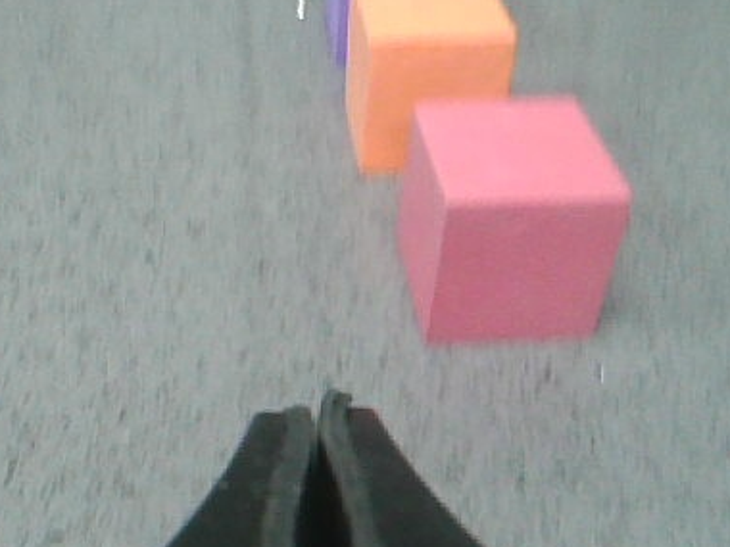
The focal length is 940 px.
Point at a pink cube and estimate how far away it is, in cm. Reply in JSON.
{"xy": [513, 192], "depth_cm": 29.4}
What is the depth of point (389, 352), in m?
0.322
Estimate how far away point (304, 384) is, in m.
0.310
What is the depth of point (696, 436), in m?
0.298
